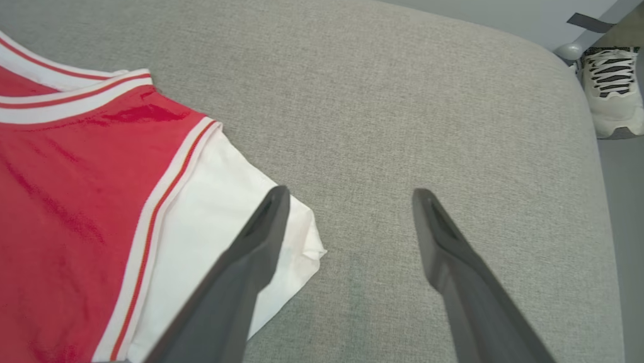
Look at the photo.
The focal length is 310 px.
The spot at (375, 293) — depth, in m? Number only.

0.213

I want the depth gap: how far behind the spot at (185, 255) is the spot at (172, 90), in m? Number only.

0.038

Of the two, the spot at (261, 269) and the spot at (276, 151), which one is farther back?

spot at (276, 151)

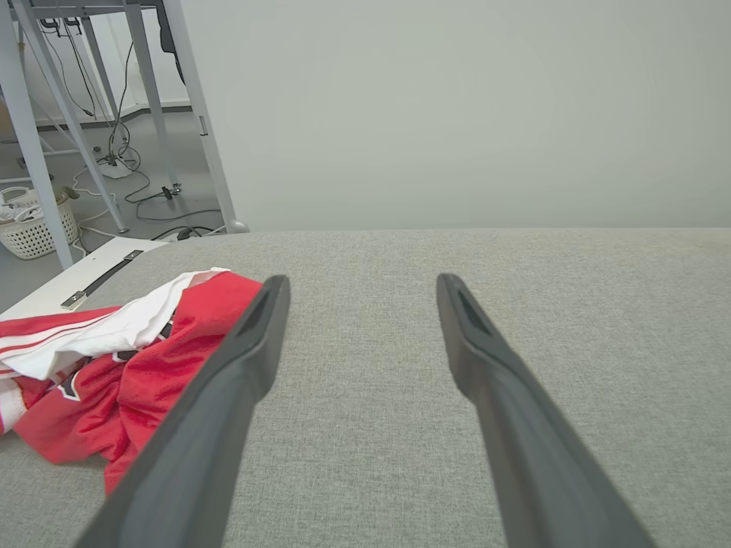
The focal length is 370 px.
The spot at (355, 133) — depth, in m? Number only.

0.621

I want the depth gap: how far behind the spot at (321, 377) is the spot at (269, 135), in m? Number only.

0.360

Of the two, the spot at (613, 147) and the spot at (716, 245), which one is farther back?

spot at (613, 147)

